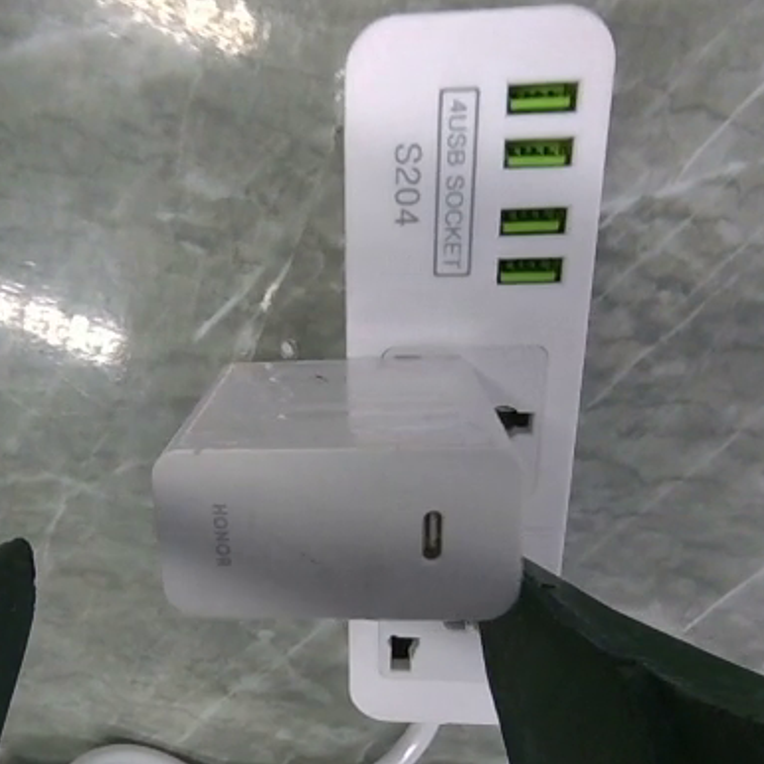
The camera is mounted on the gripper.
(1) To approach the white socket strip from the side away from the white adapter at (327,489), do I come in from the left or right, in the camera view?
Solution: Right
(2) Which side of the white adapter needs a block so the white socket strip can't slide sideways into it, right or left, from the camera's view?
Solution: Right
